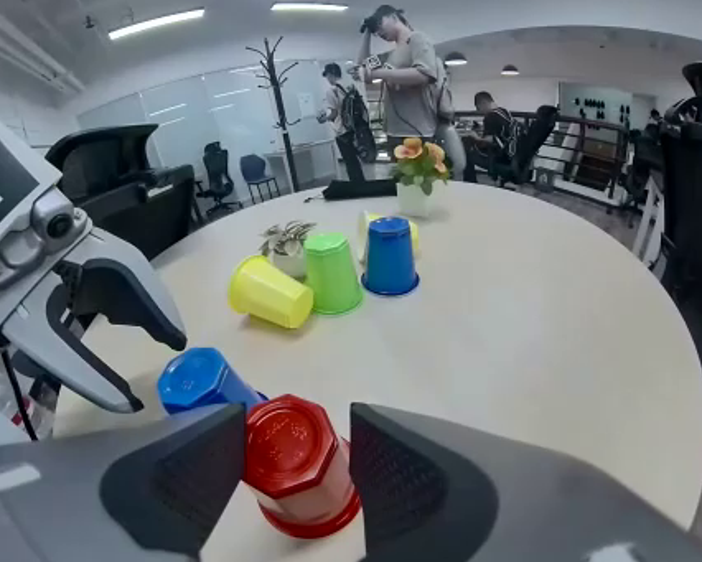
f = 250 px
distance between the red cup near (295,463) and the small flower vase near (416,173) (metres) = 0.455
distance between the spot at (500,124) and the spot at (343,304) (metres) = 2.990
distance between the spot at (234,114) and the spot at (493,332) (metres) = 4.623
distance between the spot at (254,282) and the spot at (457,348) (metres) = 0.211
